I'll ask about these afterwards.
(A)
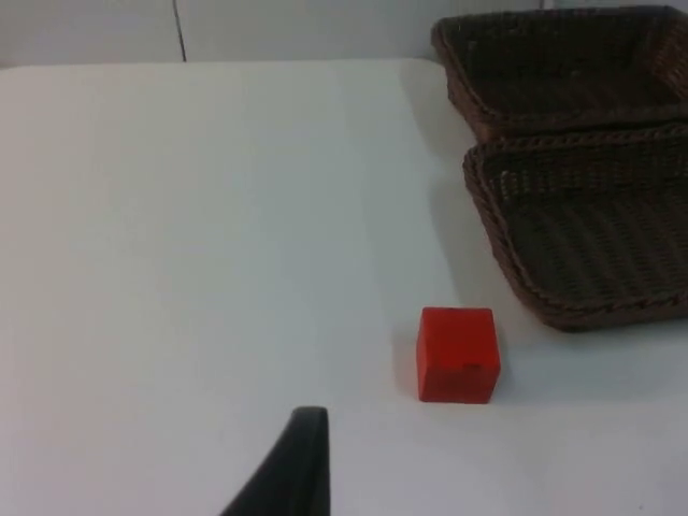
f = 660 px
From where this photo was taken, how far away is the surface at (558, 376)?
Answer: 48.4 centimetres
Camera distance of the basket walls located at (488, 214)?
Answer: 50.5 centimetres
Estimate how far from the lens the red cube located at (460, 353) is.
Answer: 43.6 centimetres
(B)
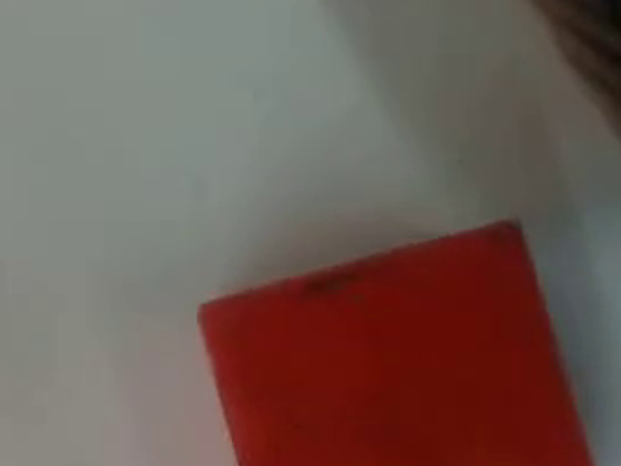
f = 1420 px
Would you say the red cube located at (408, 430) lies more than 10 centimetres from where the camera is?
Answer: yes
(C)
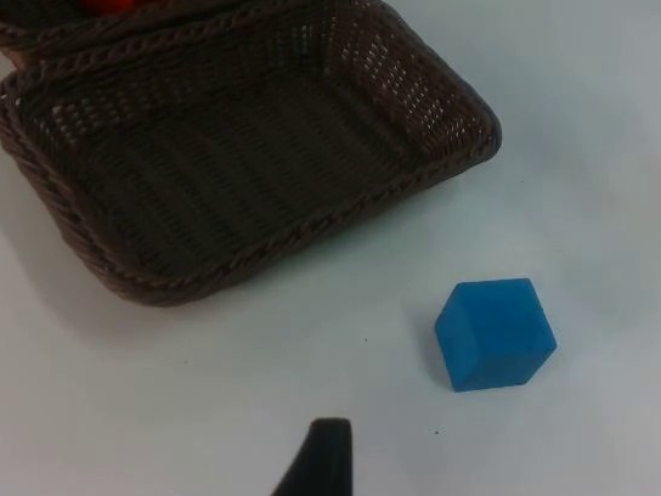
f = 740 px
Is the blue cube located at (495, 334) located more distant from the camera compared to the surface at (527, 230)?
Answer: no
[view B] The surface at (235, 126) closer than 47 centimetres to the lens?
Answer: yes
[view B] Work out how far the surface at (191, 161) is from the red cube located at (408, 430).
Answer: 7.7 centimetres
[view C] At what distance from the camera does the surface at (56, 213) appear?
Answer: 41.0 centimetres
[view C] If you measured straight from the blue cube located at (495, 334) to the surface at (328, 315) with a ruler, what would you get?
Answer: 10.7 centimetres
